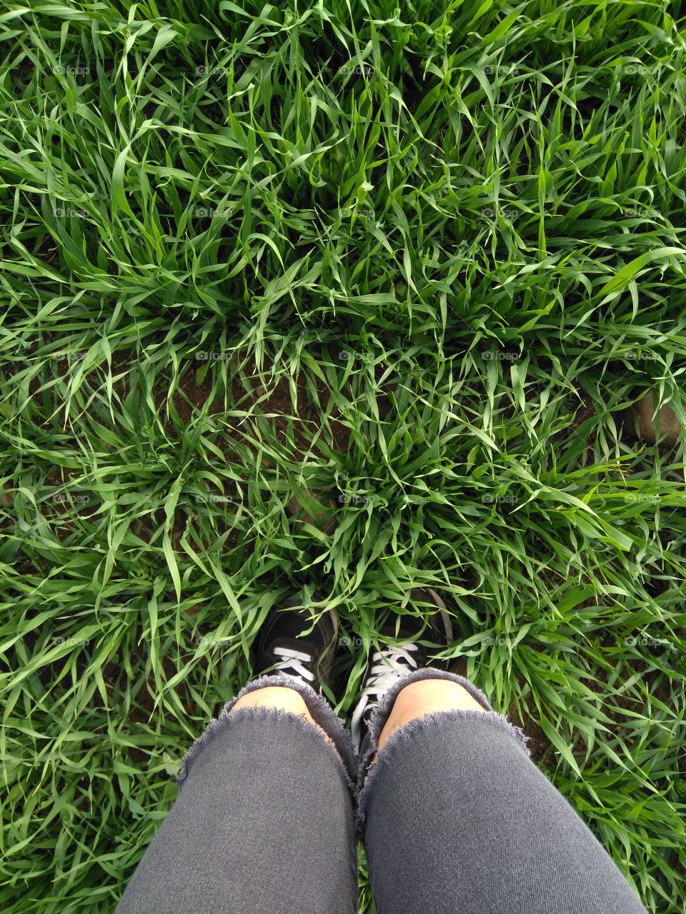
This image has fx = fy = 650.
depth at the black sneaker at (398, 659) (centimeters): 74
